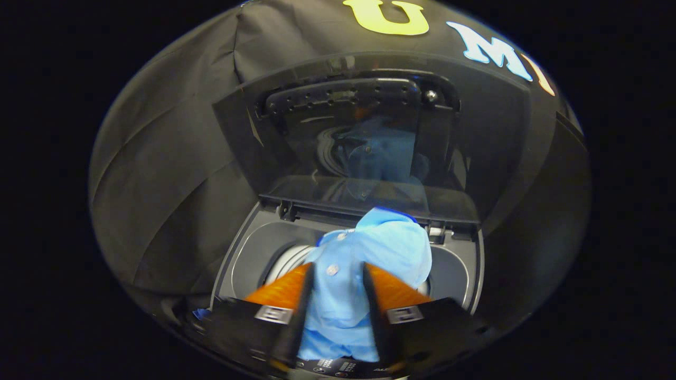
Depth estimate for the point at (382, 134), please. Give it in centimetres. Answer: 15.3
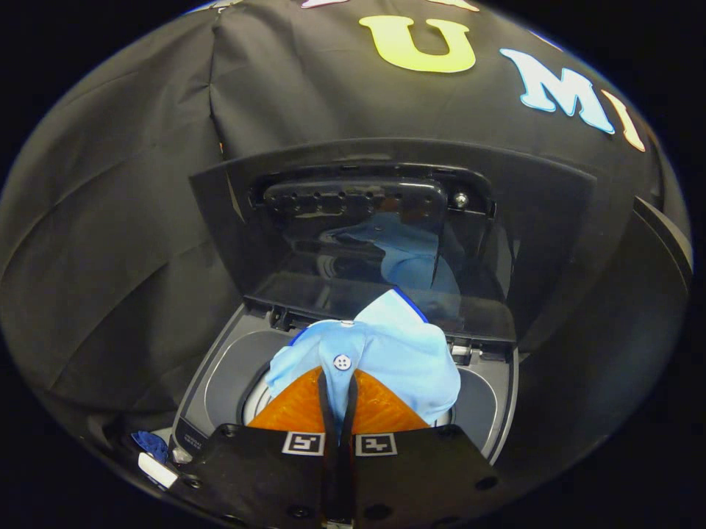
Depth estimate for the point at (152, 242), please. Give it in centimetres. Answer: 46.6
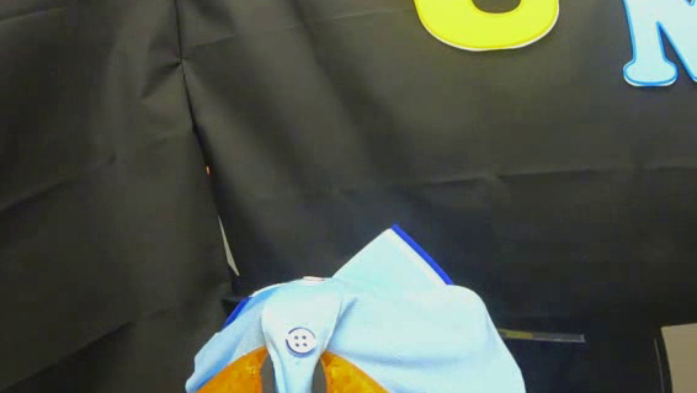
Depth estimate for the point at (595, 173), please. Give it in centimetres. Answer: 68.3
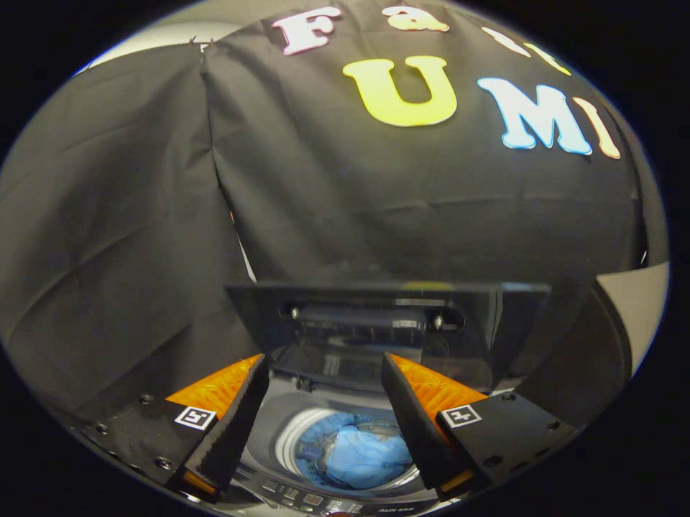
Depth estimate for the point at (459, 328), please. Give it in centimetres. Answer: 20.2
